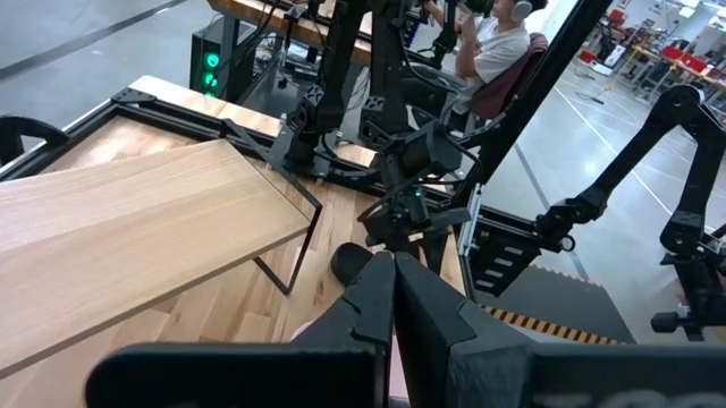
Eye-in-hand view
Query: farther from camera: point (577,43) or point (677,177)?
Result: point (677,177)
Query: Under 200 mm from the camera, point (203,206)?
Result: no
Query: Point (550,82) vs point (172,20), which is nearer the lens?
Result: point (550,82)
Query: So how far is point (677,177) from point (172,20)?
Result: 6496 mm
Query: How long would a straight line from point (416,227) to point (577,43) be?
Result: 402 mm
